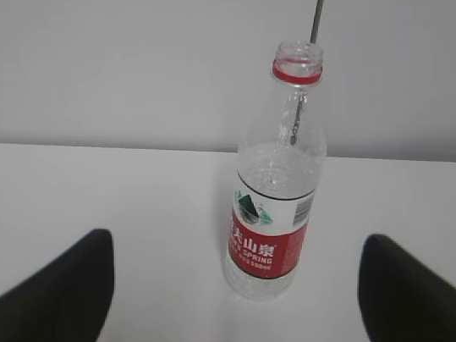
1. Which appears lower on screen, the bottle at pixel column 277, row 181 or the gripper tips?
The gripper tips.
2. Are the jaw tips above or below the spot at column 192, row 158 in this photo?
Below.
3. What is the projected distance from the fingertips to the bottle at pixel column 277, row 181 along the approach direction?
15.5 cm.
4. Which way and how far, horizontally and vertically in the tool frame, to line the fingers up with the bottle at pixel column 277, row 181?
2.7 cm right, 5.6 cm down.
